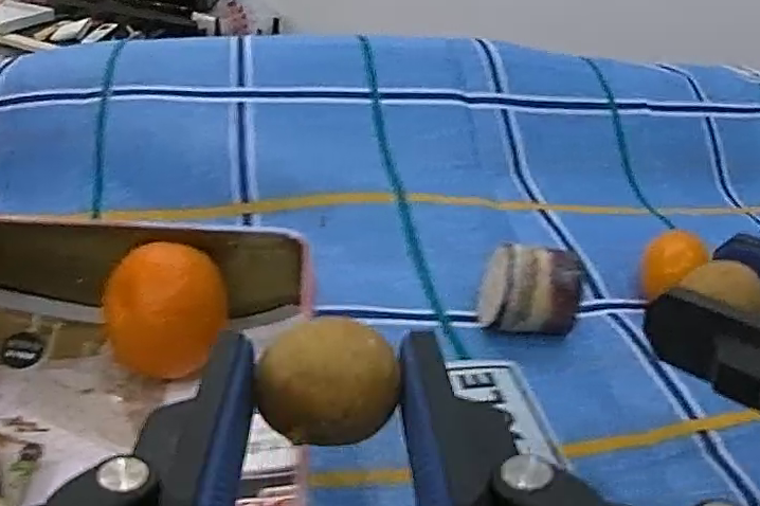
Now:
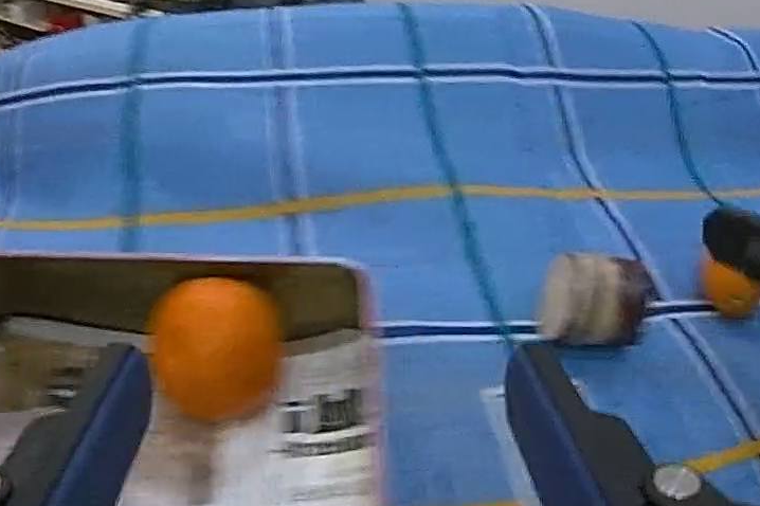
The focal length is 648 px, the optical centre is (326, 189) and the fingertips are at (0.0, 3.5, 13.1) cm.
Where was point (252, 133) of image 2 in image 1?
[213, 142]
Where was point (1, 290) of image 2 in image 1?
out of view
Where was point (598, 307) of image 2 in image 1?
[532, 293]
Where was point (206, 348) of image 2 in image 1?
[152, 306]
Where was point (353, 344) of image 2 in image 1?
[294, 319]
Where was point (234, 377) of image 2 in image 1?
[175, 337]
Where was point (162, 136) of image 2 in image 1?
[128, 141]
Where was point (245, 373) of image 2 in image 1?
[186, 335]
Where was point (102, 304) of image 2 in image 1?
[63, 278]
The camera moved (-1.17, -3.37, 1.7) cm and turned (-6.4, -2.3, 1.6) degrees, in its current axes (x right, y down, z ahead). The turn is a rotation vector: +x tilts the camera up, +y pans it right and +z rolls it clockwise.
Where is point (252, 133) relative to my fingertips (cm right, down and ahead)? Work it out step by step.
Match in image 1: (213, 142)
Lens distortion: small
Corrected for the turn = (213, 142) rotated by (6.4, 2.3, -1.6) degrees = (236, 72)
Disparity in y = 72 - 133 = -61 px
Pixels from centre = 72 - 189 = -117 px
Depth = (focal length × move down - pixels from centre × move ahead) / disparity = (648 × (-3.37) - (-117) × 1.7) / (-61) = (-2183.76 - (-198.9)) / (-61) = -1984.86 / (-61) = 32.5 cm
Right of the camera = (x - centre x) × depth / focal length = (252 - 326) × 32.5 / 648 = -3.7 cm
Down from the camera = (y - centre y) × depth / focal length = (133 - 189) × 32.5 / 648 = -2.8 cm
Offset = (right, down, depth) - fingertips = (-3.7, -2.8, 32.5) - (0.0, 3.5, 13.1) = (-3.7, -6.3, 19.4) cm
If I closed now, would that point be between the fingertips? no
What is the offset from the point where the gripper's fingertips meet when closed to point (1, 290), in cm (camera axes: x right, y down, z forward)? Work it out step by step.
Match in image 1: out of view, so can't triangulate
Estimated depth ≈ 22.2 cm
Right of the camera ≈ -12.4 cm
Down from the camera ≈ 3.9 cm
Offset = (right, down, depth) - fingertips = (-12.4, 3.9, 22.2) - (0.0, 3.5, 13.1) = (-12.4, 0.4, 9.1) cm
If I closed now, would that point be between the fingertips? no
